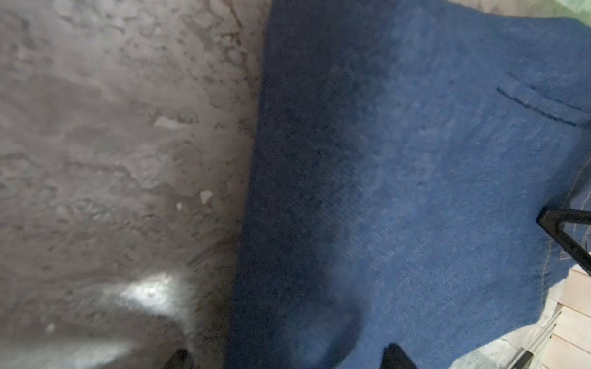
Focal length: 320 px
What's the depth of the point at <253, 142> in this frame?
Estimated at 9.4 cm.
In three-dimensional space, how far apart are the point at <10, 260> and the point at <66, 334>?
Straight line: 2.3 cm.
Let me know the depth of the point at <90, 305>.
Its depth is about 7.8 cm.
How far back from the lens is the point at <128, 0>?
Roughly 6.5 cm from the viewpoint.
